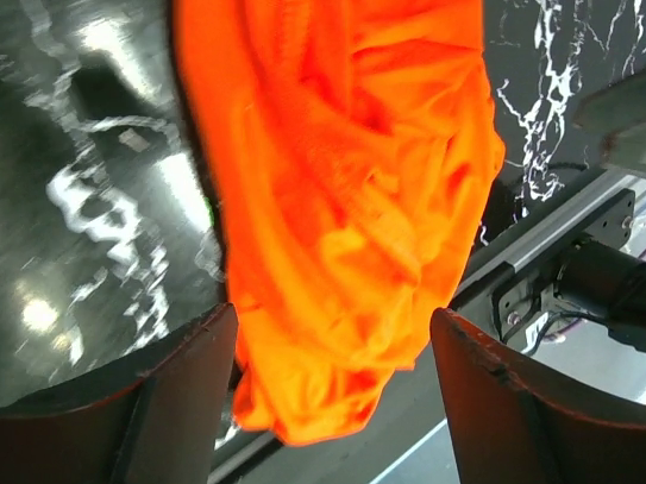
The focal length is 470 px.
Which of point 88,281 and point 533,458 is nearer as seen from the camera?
point 533,458

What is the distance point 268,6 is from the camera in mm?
189

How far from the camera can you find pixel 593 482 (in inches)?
2.17

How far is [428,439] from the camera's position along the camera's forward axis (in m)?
0.443

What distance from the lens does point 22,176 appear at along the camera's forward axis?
0.197 meters

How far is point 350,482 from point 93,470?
38.4 cm

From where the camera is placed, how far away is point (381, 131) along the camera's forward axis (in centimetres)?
21.5

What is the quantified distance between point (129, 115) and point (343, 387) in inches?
8.20

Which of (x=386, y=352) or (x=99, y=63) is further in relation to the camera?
(x=386, y=352)

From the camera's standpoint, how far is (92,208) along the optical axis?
0.706 feet

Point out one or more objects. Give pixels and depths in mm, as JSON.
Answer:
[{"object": "cloth", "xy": [338, 207], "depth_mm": 211}]

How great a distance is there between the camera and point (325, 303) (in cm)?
24.1

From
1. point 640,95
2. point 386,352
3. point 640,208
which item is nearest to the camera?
point 640,95

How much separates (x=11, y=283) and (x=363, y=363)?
0.607 feet

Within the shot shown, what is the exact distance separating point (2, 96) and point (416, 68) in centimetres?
16.9

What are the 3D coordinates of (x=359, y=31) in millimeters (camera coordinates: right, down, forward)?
(16, -88, 196)

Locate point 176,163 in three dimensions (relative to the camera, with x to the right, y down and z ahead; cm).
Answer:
(-7.0, -3.8, 22.7)

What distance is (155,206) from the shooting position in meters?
0.229
